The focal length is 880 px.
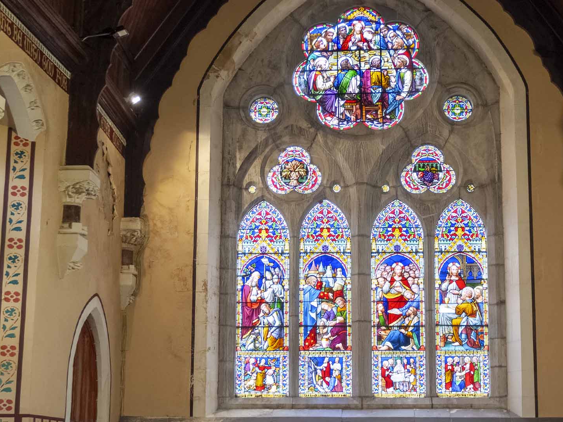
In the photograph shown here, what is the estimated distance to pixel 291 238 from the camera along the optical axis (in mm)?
11001

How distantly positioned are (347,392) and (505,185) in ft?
10.3

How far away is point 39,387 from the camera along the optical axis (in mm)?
7414

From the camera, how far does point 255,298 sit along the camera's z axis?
10856mm

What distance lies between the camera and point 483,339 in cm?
1054

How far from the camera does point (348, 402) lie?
10397 millimetres

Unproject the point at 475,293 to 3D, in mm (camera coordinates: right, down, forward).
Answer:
(2377, 1008, 10708)

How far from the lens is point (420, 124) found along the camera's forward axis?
1127 centimetres

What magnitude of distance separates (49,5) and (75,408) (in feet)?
12.6

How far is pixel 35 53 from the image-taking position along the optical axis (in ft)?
24.8

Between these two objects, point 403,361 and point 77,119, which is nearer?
point 77,119

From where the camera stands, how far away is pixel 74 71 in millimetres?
8484

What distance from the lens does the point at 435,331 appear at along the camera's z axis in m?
10.6

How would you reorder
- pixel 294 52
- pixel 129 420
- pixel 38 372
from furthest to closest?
pixel 294 52 → pixel 129 420 → pixel 38 372

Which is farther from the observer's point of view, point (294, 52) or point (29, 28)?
point (294, 52)

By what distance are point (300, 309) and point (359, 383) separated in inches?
45.3

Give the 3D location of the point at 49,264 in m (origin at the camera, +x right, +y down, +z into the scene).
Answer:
(-2.01, 0.46, 7.69)

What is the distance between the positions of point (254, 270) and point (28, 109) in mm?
4220

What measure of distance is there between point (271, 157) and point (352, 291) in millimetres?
2022

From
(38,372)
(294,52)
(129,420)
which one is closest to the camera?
(38,372)

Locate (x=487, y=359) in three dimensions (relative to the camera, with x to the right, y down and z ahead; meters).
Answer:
(2.47, 1.78, 10.47)

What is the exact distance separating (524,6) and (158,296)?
552 cm

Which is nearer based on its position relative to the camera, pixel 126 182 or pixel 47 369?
pixel 47 369
